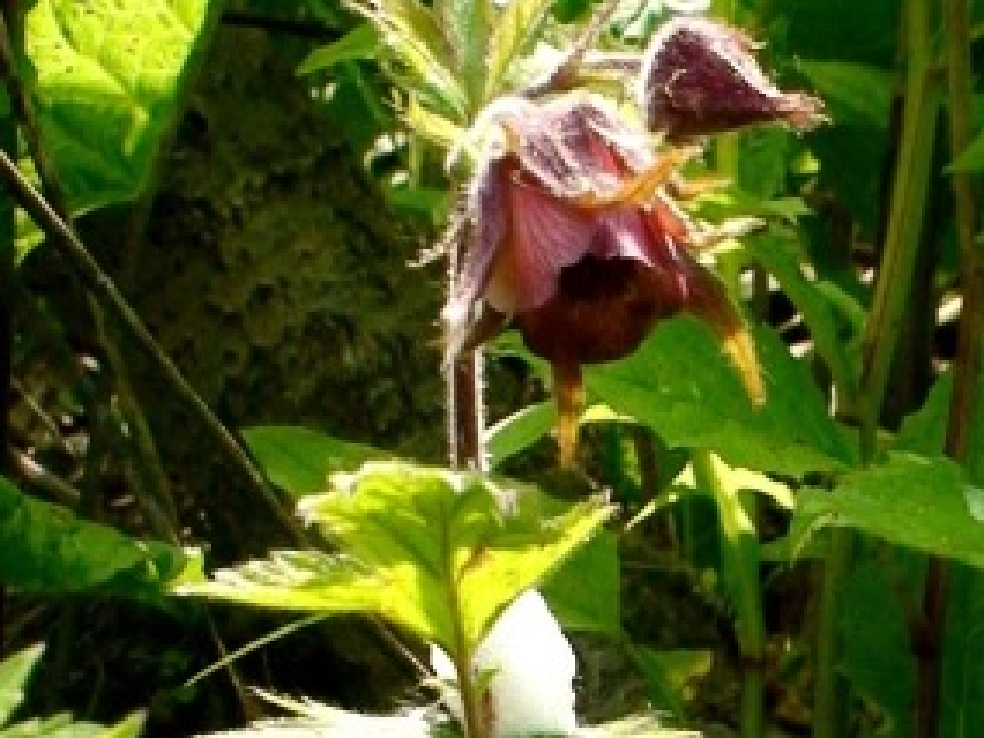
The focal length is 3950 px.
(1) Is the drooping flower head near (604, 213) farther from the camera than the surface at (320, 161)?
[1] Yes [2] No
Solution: 2
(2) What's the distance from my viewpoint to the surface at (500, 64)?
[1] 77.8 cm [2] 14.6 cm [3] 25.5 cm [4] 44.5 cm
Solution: 3
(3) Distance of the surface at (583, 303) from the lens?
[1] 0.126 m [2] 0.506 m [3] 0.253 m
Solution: 3
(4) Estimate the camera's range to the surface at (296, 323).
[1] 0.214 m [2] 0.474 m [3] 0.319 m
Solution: 2
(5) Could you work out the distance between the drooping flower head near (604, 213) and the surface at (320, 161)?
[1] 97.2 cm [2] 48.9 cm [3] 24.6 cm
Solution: 3
